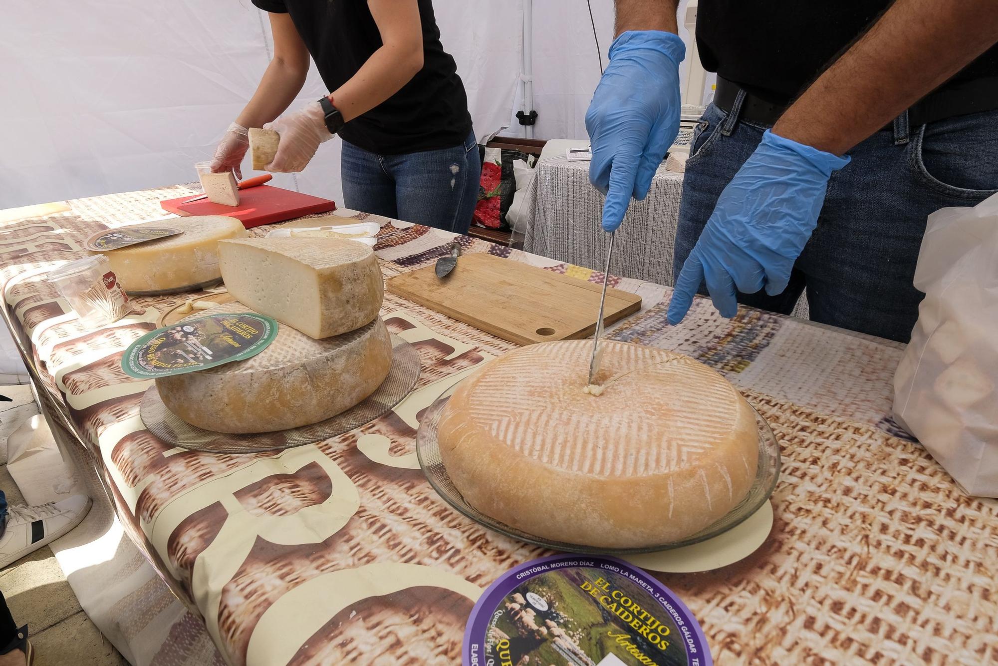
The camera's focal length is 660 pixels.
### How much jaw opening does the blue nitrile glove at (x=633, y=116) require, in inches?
approximately 3.7 in

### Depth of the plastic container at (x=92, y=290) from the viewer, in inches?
approximately 29.8 in

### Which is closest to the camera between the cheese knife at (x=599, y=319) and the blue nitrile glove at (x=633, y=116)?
the cheese knife

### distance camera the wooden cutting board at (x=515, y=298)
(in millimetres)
approximately 821 mm

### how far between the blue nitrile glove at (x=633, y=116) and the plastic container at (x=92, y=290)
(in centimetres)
approximately 63.5 cm

